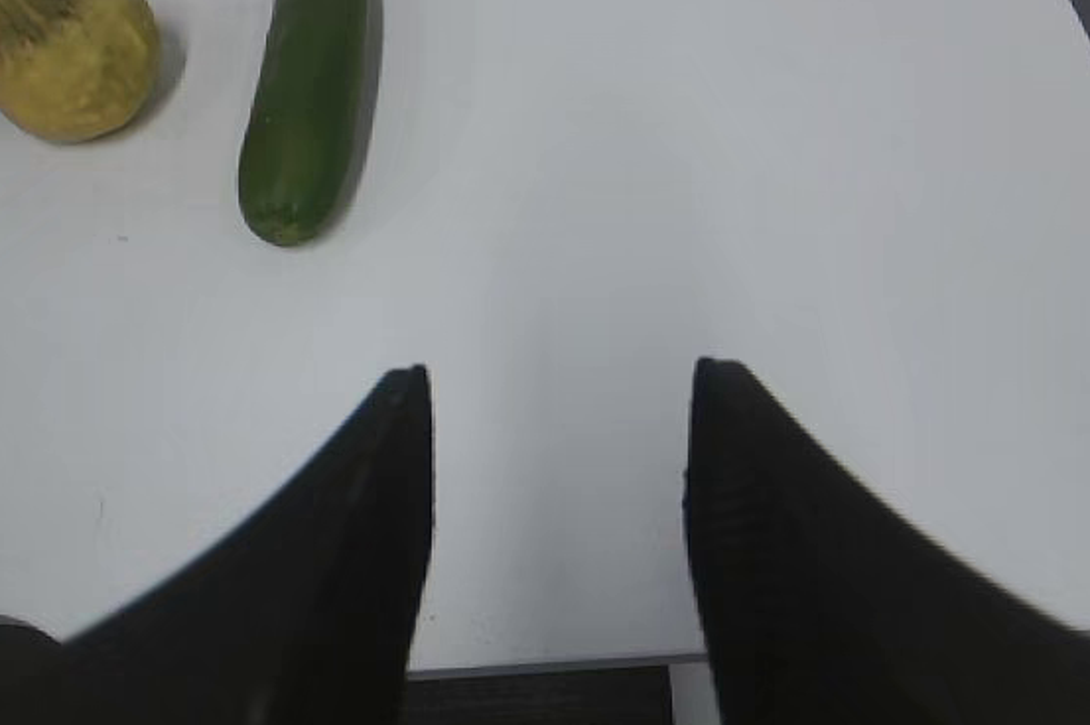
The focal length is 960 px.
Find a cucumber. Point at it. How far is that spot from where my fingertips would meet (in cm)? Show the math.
Where the fingertips would meet: pixel (560, 432), depth ≈ 12.1 cm
Cucumber: pixel (300, 146), depth ≈ 37.8 cm
Ahead = object depth - fingertip depth = 37.8 - 12.1 = 25.7 cm
Right of the fingertips ≈ -10.4 cm
Down from the fingertips ≈ -5.8 cm
Distance = sqrt(ahead^2 + right^2 + down^2) = sqrt(25.7^2 + (-10.4)^2 + (-5.8)^2) = 28.3 cm
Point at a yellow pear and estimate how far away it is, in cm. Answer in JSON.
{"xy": [68, 30], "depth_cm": 38.5}
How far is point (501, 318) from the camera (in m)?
0.382
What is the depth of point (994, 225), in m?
0.414
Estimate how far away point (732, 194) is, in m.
0.420
